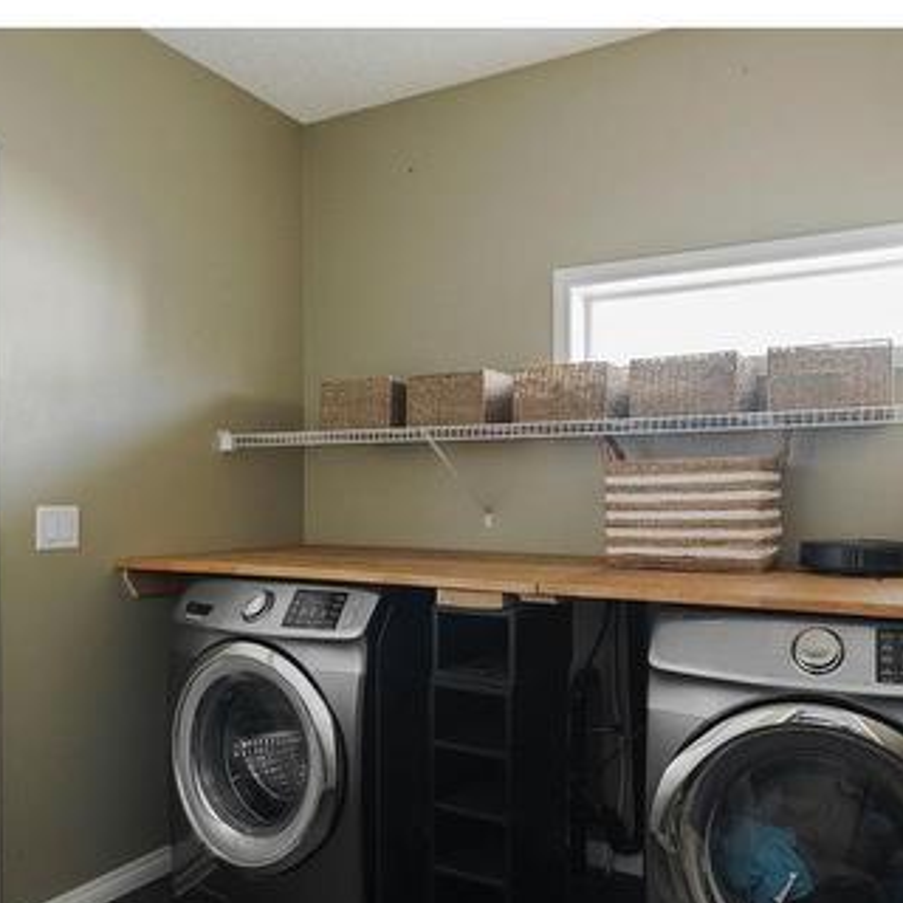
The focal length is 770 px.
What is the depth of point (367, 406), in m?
2.494
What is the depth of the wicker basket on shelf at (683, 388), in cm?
204.9
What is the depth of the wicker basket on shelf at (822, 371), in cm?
192.1
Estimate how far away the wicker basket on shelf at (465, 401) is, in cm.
234.4
